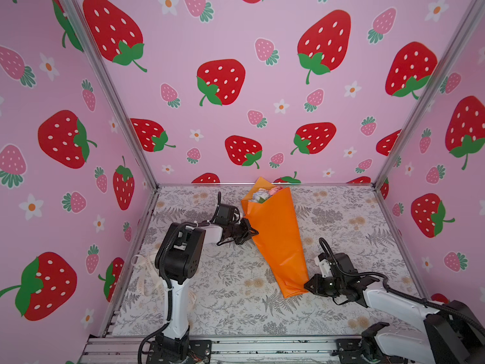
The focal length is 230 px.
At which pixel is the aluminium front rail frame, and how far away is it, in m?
(109, 359), 0.750 m
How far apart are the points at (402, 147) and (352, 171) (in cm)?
24.4
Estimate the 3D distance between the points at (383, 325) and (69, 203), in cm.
99.1
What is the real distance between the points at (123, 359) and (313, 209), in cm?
93.9
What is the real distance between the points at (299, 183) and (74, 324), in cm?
111.3
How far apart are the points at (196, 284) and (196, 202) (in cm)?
42.4
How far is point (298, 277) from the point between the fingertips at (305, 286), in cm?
4.1
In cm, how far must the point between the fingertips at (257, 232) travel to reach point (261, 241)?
5.4
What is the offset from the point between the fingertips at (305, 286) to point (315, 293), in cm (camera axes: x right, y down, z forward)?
1.2, -0.9, -9.8
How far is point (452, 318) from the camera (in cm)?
47.4
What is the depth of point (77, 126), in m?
0.738
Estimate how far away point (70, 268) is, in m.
0.705
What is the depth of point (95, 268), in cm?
81.5
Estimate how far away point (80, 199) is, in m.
0.748
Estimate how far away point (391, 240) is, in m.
1.032
